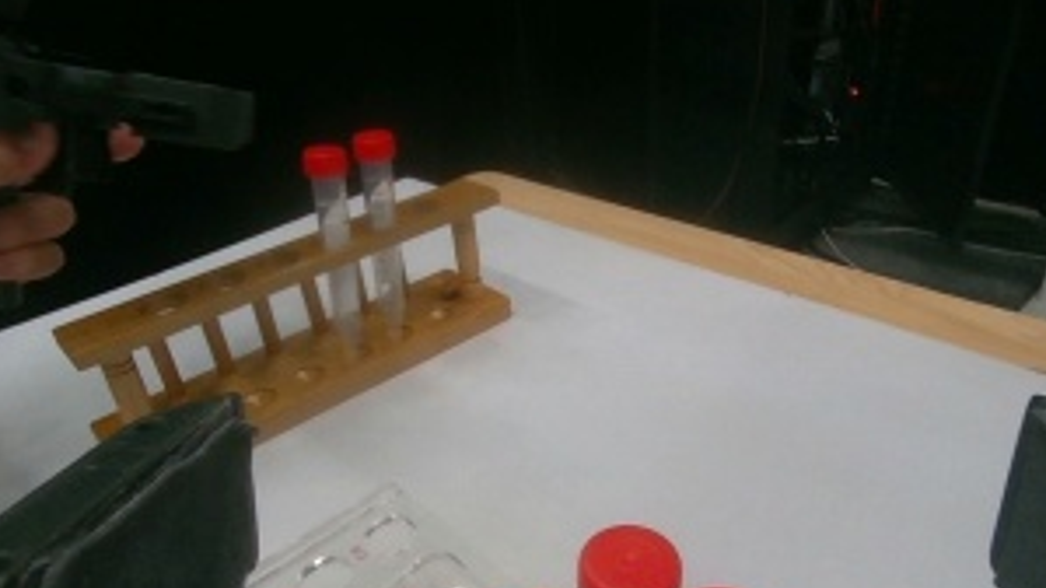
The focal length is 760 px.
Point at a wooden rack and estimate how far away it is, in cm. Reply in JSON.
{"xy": [306, 372], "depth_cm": 43.2}
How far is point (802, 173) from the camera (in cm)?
183.3
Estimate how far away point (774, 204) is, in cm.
173.3
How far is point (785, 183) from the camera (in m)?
1.777
